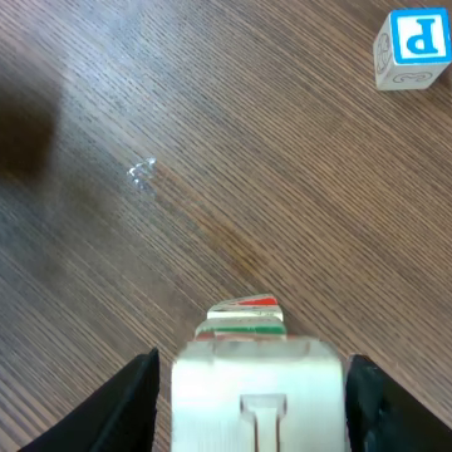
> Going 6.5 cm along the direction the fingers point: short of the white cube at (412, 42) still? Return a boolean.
True
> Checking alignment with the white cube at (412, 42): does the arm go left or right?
Right
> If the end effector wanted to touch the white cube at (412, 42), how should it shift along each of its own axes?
Right by 7.9 cm; up by 7.0 cm; forward by 15.3 cm
